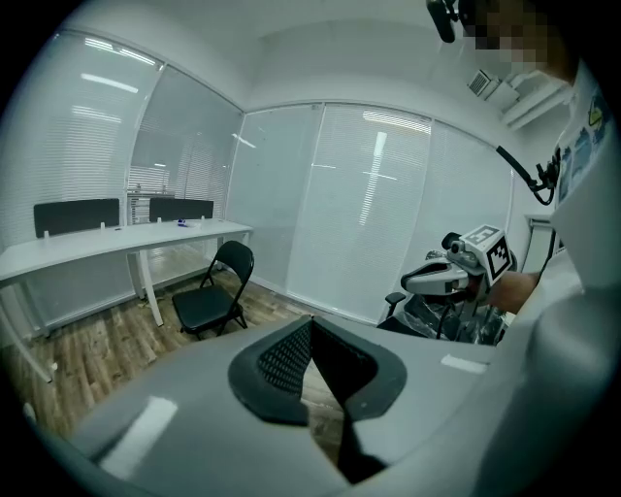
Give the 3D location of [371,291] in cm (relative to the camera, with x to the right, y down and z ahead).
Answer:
(67.1, 47.8, 144.0)

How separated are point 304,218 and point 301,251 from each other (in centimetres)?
36.7

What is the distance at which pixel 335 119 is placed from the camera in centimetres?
126.1

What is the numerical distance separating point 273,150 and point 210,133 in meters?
0.816

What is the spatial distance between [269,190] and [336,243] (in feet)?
3.232

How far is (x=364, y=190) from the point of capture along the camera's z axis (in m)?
1.307

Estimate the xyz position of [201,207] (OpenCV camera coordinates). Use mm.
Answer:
(-1291, -480, 1508)

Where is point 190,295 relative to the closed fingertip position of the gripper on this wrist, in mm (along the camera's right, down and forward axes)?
(-828, 289, 721)

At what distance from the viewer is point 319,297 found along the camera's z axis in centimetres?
164.4

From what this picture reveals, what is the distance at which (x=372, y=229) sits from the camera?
1342 mm

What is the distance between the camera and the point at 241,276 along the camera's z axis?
0.847 m

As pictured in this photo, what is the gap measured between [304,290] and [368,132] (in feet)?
6.147

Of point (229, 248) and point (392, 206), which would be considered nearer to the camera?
point (229, 248)

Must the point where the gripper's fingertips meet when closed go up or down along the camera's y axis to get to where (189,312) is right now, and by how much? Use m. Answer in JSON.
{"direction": "down", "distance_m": 0.344}

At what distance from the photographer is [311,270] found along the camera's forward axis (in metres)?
1.617

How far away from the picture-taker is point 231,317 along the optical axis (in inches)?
31.83

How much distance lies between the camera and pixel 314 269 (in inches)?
63.11

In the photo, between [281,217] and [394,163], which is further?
[281,217]

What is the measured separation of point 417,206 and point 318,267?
3.878 feet

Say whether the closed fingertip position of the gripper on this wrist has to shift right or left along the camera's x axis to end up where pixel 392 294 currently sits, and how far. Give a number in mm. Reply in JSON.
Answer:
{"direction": "right", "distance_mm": 606}

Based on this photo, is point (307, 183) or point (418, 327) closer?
point (418, 327)

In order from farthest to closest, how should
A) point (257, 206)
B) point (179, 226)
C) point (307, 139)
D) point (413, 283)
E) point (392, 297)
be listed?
point (257, 206), point (307, 139), point (179, 226), point (392, 297), point (413, 283)

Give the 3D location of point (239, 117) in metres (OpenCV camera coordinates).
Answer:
(-0.959, -1.803, 1.527)

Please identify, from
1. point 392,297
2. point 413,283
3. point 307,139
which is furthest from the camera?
point 307,139

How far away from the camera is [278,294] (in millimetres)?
1780

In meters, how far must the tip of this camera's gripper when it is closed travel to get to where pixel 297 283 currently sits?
1.652

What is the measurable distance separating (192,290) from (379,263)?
1.646m
